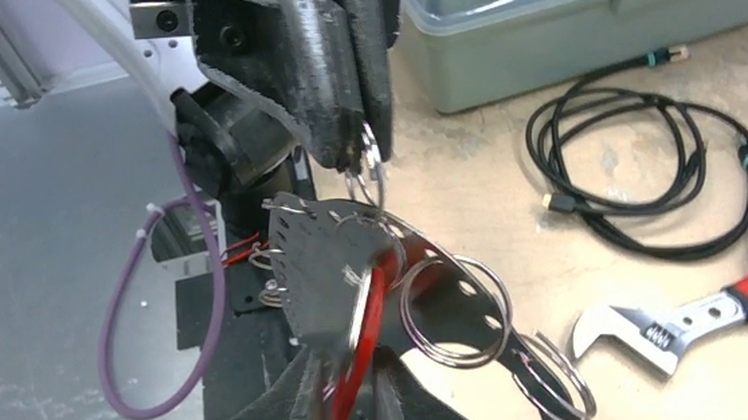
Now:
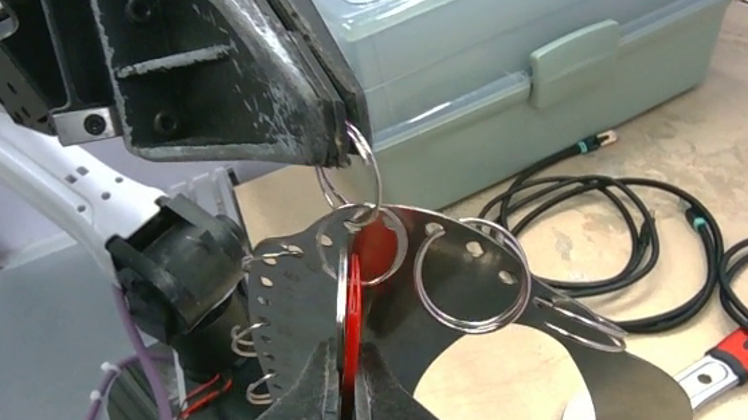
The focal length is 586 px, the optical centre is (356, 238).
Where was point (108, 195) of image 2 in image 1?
[175, 43]
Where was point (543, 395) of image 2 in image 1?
[561, 300]
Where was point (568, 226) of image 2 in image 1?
[618, 141]
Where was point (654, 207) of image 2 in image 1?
[709, 137]
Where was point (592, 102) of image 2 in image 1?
[675, 14]
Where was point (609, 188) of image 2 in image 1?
[668, 109]
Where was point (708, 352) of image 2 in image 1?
[724, 288]
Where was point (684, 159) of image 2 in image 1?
out of view
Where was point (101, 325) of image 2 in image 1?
[146, 165]
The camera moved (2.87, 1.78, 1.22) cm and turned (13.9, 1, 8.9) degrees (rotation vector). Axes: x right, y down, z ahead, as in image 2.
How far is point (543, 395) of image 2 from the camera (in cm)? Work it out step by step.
Same point in image 1: (561, 300)
Lens distortion: small
Corrected for the turn = (561, 300) rotated by (-13.9, -1, -8.9) degrees = (578, 415)
Parallax in x = 578 - 543 = 35 px
Pixels from centre = 578 - 356 = 222 px
Depth = (focal length * move right - pixels from centre * move ahead) / parallax = (586 * 2.87 - 222 * 1.22) / 35 = (1681.82 - 270.84) / 35 = 1410.98 / 35 = 40.3 cm
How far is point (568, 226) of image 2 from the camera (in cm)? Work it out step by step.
Same point in image 1: (618, 141)
Lens distortion: small
Corrected for the turn = (618, 141) rotated by (-13.9, -1, -8.9) degrees = (594, 246)
Parallax in x = 594 - 568 = 26 px
Pixels from centre = 594 - 356 = 238 px
Depth = (focal length * move right - pixels from centre * move ahead) / parallax = (586 * 2.87 - 238 * 1.22) / 26 = (1681.82 - 290.36) / 26 = 1391.46 / 26 = 53.5 cm
